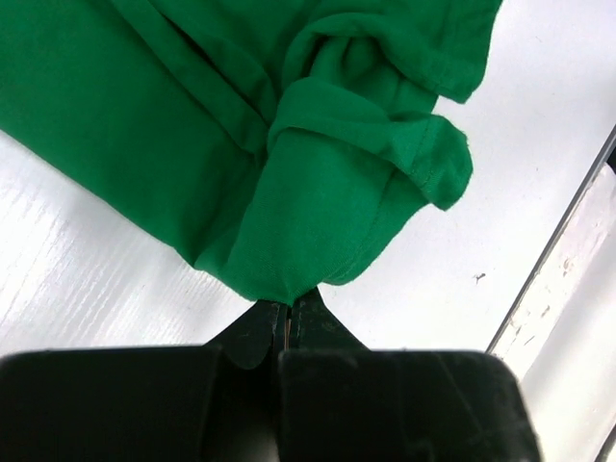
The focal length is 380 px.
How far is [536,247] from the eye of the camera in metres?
0.39

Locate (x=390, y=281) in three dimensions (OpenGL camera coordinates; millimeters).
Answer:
(64, -36, -304)

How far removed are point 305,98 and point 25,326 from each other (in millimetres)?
183

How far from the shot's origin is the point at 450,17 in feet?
0.52

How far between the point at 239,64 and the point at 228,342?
160mm

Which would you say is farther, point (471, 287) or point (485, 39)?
point (471, 287)

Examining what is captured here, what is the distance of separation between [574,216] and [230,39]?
39.9 cm

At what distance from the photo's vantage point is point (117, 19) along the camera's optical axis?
173mm

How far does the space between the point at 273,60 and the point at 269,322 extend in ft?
0.52

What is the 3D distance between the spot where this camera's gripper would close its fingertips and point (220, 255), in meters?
0.07

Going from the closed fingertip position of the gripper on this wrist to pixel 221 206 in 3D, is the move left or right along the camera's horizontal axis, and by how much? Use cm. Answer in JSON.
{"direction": "left", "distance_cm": 4.5}

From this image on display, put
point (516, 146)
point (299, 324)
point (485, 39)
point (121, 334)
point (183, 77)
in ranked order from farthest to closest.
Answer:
point (516, 146) → point (121, 334) → point (183, 77) → point (485, 39) → point (299, 324)

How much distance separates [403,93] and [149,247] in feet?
0.51

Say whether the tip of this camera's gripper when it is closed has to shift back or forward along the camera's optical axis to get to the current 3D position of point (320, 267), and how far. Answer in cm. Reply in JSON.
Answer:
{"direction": "back", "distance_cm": 2.3}

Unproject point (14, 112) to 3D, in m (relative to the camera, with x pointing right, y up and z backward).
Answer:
(-0.129, 0.054, -0.162)

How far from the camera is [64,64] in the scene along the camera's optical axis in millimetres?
166

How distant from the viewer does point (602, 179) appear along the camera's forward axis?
0.41m

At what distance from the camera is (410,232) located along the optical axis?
30.0 centimetres

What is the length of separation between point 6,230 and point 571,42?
1.457 ft

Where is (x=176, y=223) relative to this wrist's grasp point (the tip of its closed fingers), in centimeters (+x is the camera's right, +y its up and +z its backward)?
(-6.8, 2.3, -5.6)

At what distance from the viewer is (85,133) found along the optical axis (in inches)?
7.00

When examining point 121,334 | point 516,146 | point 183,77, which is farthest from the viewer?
point 516,146

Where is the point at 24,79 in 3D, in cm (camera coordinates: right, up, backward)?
(-12.3, 6.7, -16.0)

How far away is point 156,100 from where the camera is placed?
7.53 inches

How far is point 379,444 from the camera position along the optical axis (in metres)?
0.03

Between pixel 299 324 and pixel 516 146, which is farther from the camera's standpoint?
pixel 516 146
